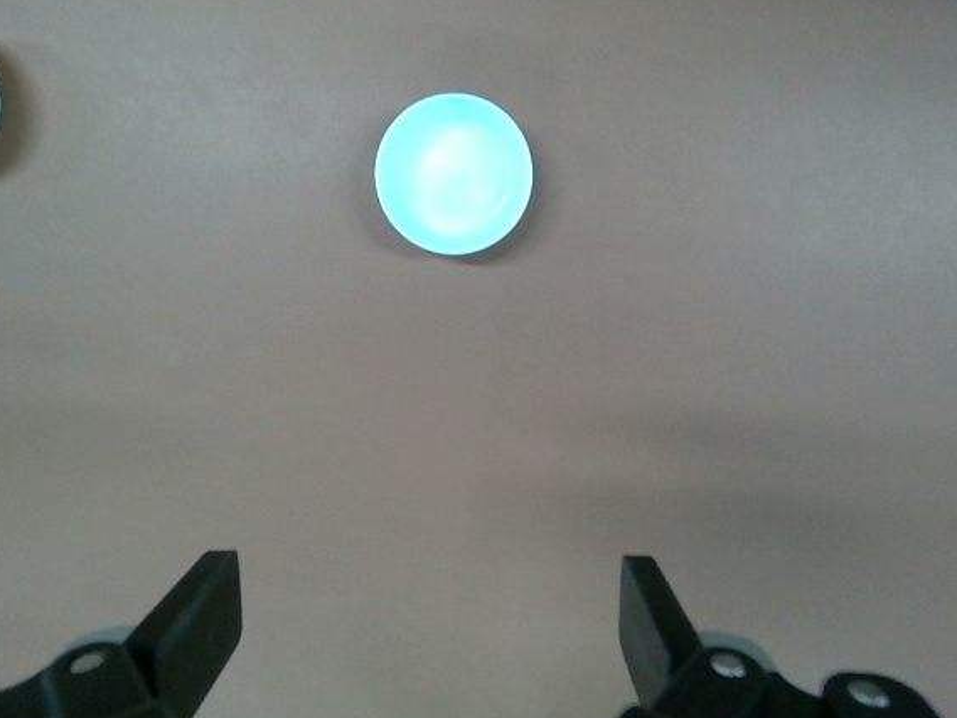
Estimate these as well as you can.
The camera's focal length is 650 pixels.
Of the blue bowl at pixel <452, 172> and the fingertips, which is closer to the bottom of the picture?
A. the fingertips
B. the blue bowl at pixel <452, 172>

A

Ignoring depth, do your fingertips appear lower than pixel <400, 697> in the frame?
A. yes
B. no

B

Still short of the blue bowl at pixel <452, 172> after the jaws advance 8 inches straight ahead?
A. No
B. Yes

B

